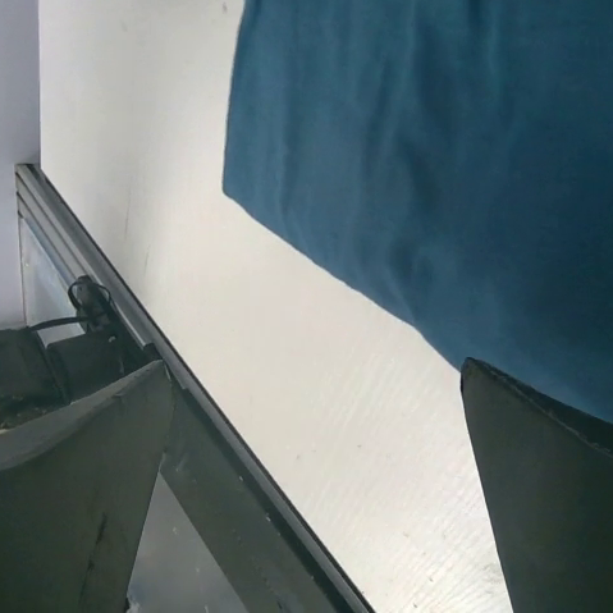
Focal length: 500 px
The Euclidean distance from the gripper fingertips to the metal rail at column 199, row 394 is 12 in.
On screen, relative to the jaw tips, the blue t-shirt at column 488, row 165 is higher.
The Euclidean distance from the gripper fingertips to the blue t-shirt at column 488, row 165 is 4 in.
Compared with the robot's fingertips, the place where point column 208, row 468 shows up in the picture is lower.
